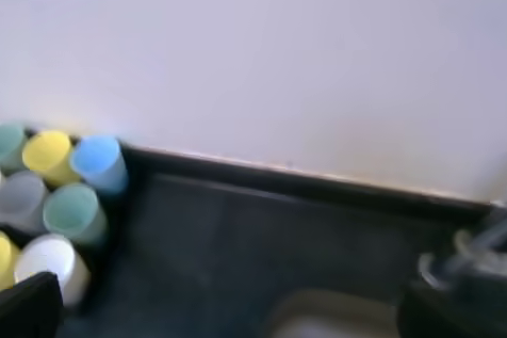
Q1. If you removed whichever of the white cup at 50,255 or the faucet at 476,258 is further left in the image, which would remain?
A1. The faucet.

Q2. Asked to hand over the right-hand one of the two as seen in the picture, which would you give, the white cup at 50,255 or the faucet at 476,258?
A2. The faucet.

